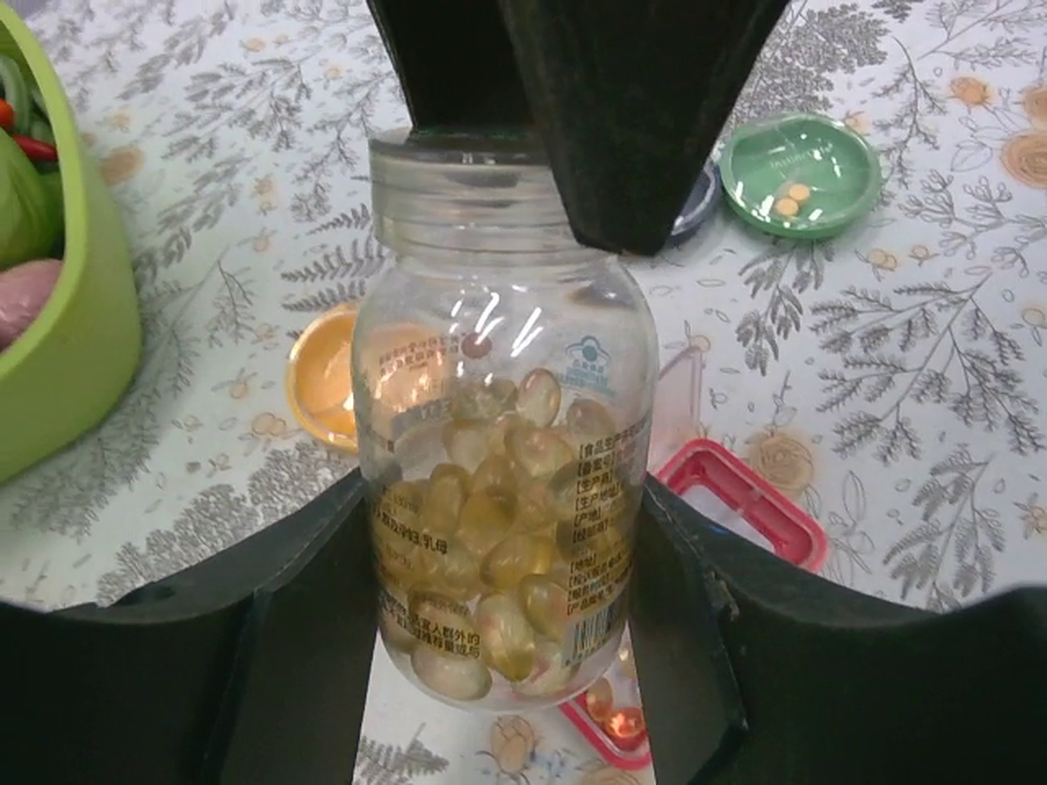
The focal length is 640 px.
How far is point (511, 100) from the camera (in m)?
0.113
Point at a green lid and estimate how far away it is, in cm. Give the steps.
Pixel: (802, 175)
Edge pixels: (722, 176), (880, 176)
Size in the image = 880 − 722 = 158 px
Real size ≈ 7.3 cm
Depth = focal length × real size / size in the image = 640 × 7.3 / 158 = 29.6 cm
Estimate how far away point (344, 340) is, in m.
0.299
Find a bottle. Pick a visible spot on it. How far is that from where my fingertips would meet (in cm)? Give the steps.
Where the fingertips would meet: at (504, 476), depth ≈ 14.9 cm
Bottle: at (507, 347), depth ≈ 9.0 cm
Forward = object depth − fingertip depth = 9.0 − 14.9 = -5.9 cm
Right of the fingertips ≈ 0.1 cm
Down from the fingertips ≈ -2.5 cm
Straight-line distance = √(forward² + right² + down²) = √((-5.9)² + 0.1² + (-2.5)²) = 6.4 cm
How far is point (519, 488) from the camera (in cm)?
9.5
